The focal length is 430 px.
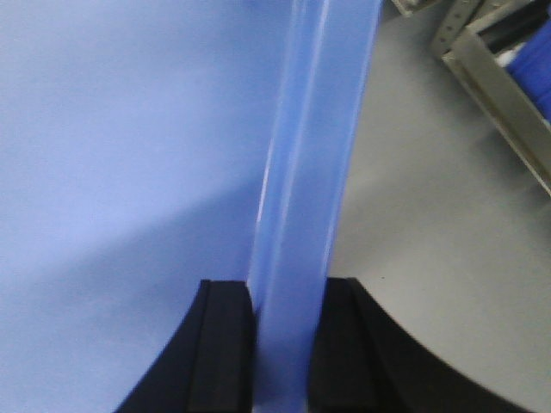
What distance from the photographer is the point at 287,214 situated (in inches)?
3.95

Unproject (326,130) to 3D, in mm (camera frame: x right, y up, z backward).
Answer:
(13, 15, -103)

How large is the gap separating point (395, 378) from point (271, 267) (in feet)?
0.127

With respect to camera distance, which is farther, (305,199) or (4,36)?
(4,36)

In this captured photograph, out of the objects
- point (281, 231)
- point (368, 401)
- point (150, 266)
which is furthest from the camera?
point (150, 266)

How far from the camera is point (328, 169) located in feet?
0.333

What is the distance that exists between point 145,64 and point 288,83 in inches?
3.03

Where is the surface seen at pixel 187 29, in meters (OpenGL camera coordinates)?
(-0.043, 0.081, -0.211)

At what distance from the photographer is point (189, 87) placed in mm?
197

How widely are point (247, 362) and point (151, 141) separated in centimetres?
12.0

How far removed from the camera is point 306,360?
3.57 inches

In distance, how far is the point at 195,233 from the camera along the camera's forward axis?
17.7cm

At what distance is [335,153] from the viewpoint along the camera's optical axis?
102 mm

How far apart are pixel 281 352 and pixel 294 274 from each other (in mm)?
17

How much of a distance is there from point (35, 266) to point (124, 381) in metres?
0.070

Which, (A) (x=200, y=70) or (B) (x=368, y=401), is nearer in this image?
(B) (x=368, y=401)

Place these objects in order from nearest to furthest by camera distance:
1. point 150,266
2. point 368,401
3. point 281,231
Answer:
point 368,401 < point 281,231 < point 150,266

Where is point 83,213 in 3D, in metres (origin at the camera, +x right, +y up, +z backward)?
(-0.086, -0.010, -0.193)

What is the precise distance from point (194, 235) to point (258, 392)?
0.092 metres

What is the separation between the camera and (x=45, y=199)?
7.95 inches

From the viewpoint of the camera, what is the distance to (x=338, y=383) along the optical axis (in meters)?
0.072

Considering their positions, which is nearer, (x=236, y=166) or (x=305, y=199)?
(x=305, y=199)

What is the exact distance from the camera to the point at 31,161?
209mm
